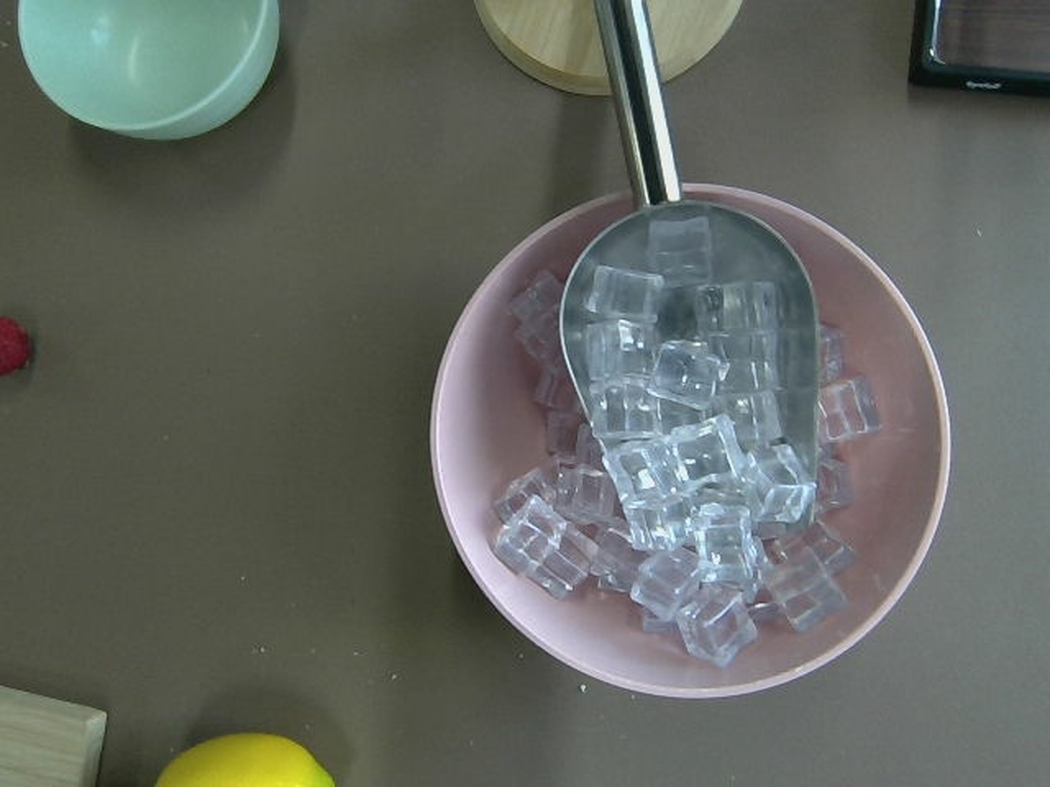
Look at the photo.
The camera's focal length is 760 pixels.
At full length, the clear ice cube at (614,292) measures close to 27 millimeters.
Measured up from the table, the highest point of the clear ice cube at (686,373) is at 90 millimeters.
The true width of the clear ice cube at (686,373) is 26 millimeters.
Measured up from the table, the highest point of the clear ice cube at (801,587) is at 78 millimeters.
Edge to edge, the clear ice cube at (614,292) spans 19 millimeters.
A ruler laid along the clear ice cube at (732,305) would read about 32 millimeters.
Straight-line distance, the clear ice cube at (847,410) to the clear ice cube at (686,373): 82 millimeters.
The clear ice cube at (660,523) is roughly 23 millimeters across.
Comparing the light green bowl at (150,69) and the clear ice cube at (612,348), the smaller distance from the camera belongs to the clear ice cube.
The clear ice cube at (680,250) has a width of 26 millimeters.
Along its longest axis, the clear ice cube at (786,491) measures 31 millimeters.
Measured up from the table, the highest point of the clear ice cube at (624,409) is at 88 millimeters.
